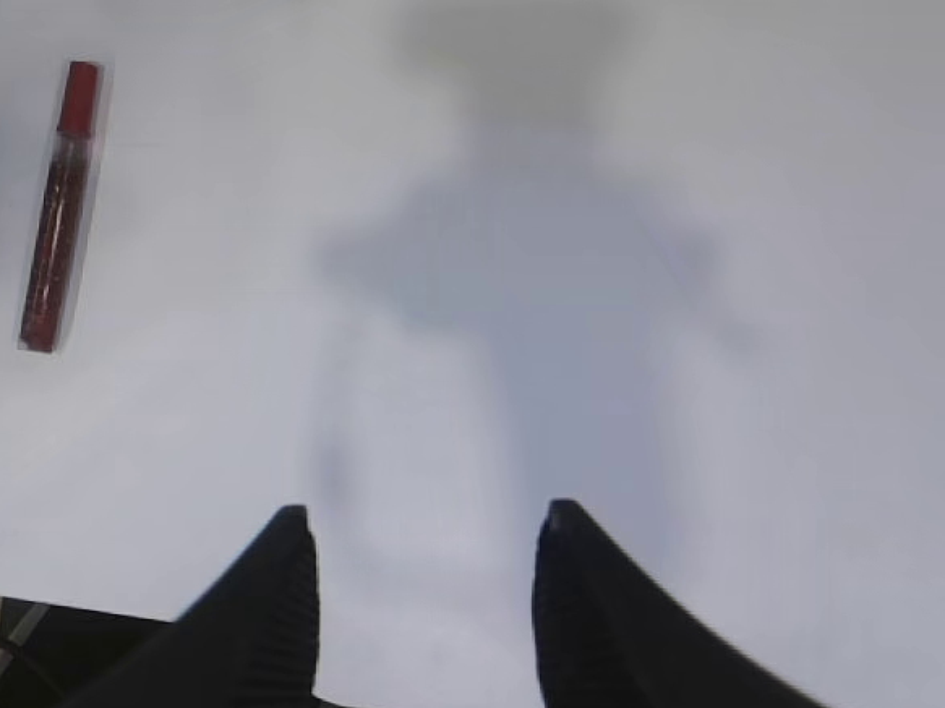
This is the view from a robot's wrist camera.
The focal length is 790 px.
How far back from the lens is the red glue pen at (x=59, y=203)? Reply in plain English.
35.3 centimeters, roughly.
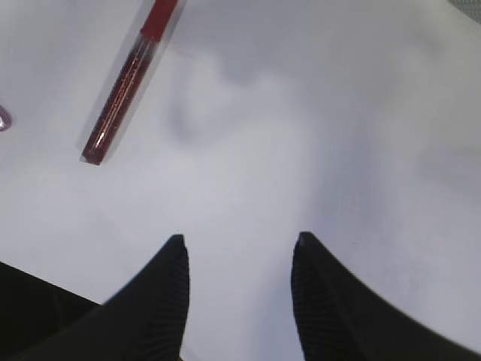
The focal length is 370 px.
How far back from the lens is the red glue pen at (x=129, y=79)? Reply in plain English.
24.6 centimeters, roughly.
